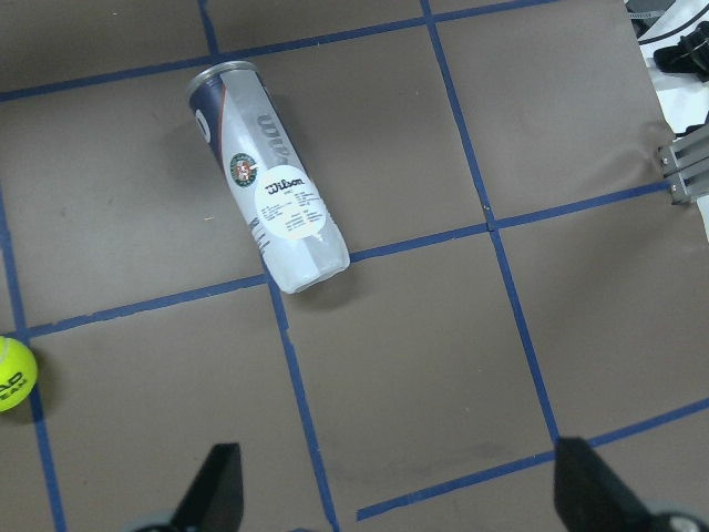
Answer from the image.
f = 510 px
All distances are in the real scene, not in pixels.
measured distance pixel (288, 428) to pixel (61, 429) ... 20.9 cm
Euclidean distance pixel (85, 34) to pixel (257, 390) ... 40.5 cm
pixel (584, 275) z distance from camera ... 54.8 cm
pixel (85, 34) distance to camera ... 52.9 cm
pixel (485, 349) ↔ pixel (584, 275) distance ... 13.6 cm
